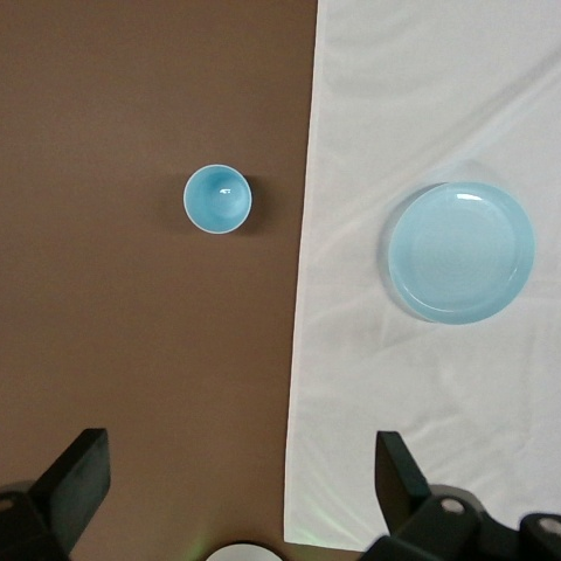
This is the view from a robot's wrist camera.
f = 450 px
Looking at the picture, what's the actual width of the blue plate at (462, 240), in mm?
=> approximately 188 millimeters
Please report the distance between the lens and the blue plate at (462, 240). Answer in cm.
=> approximately 58.4 centimeters
